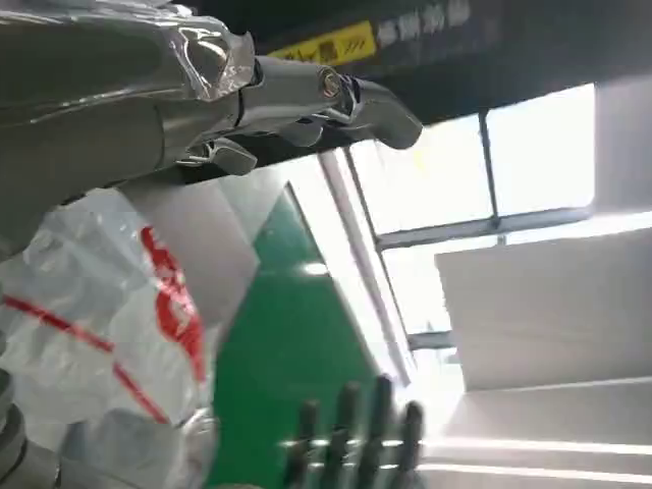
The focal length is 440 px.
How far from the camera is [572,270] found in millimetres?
2855

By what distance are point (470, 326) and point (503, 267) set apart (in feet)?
2.020

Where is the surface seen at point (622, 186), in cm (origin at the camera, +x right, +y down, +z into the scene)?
(158.9, -30.8, 235.9)

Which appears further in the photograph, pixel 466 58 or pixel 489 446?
pixel 489 446

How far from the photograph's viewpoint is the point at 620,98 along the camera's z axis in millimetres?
2136

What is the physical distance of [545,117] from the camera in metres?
2.408

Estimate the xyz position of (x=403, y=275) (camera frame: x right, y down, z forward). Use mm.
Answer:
(643, 259, 3645)

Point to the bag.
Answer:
[110,337]

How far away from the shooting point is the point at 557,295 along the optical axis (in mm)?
2997

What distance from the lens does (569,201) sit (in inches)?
103.66

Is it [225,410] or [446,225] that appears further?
[446,225]

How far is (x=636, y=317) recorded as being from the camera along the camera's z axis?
289.4 centimetres

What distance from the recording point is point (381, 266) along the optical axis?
3644mm

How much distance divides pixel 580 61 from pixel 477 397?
3.880 meters

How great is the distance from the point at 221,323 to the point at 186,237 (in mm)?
103

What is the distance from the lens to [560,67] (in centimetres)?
28.9

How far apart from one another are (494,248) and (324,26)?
9.434 ft
